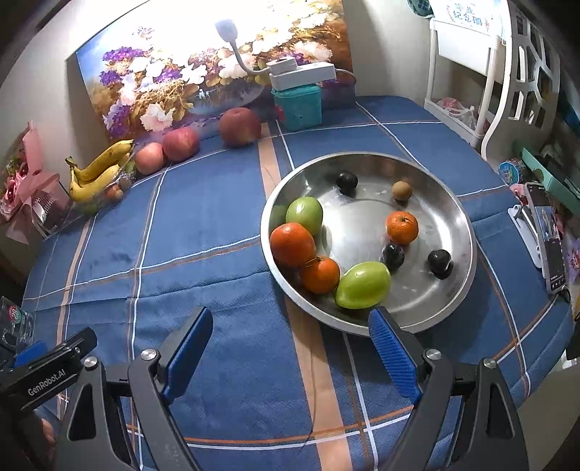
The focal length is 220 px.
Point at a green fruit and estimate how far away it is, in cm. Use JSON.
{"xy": [365, 283], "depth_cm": 17.2}
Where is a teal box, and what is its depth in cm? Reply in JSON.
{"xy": [299, 105], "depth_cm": 33.2}
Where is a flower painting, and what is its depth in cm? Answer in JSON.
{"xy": [140, 87], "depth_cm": 29.4}
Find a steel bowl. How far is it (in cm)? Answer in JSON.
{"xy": [419, 300], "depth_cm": 18.5}
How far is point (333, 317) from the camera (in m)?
0.163
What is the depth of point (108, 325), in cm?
21.4
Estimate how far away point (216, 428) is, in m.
0.146
